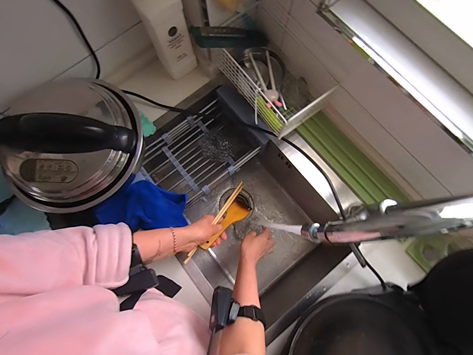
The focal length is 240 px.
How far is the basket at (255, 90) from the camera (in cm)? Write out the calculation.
Edge pixels: (214, 52), (335, 90)
Actual span ≈ 29.9 cm
Span in the image = √((335 - 214)² + (90 - 52)²) = 127 px
Depth = focal length × actual span / span in the image = 240 × 29.9 / 127 = 56.5 cm
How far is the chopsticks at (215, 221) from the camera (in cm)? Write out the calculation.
Edge pixels: (242, 183), (184, 264)
Actual span ≈ 23.9 cm
Span in the image = √((242 - 184)² + (264 - 183)²) = 100 px
Depth = focal length × actual span / span in the image = 240 × 23.9 / 100 = 57.4 cm
